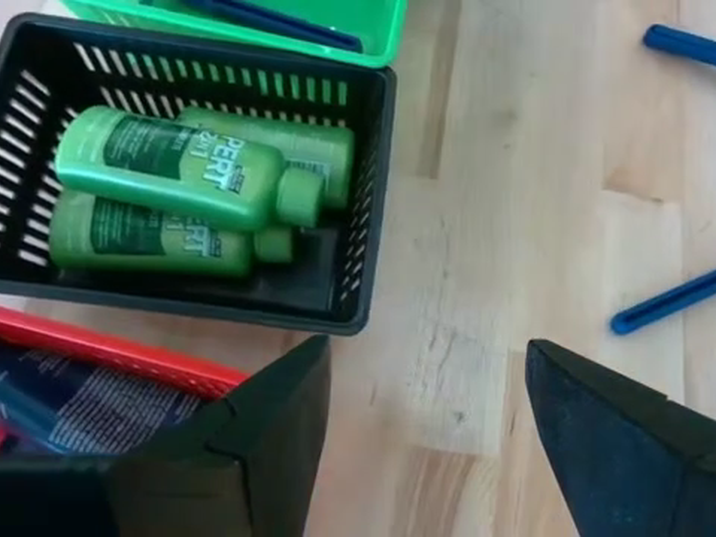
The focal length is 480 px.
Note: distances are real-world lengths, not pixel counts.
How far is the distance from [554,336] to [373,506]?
0.12 metres

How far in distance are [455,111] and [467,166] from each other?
1.33 inches

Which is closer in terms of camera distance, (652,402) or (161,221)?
(652,402)

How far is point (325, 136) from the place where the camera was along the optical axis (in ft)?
0.72

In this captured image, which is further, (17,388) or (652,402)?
(17,388)

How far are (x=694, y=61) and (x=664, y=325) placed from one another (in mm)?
164

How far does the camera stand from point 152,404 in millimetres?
197

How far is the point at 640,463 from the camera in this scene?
0.211ft

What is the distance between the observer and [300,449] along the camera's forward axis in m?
0.08

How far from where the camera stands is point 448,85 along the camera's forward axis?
272mm

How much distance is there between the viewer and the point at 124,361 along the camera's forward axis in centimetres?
17.9

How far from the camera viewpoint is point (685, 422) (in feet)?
0.21

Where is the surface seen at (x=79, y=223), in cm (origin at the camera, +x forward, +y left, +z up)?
(20.6, 11.5, 1.9)

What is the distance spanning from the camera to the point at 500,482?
21.8 centimetres

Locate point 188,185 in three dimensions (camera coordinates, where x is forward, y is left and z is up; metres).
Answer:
(0.187, 0.064, 0.031)

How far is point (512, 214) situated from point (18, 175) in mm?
229

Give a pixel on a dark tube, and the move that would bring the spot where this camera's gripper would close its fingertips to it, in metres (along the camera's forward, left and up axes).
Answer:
(39, 396), offset (0.074, 0.134, -0.027)

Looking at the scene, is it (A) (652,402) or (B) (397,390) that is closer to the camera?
(A) (652,402)
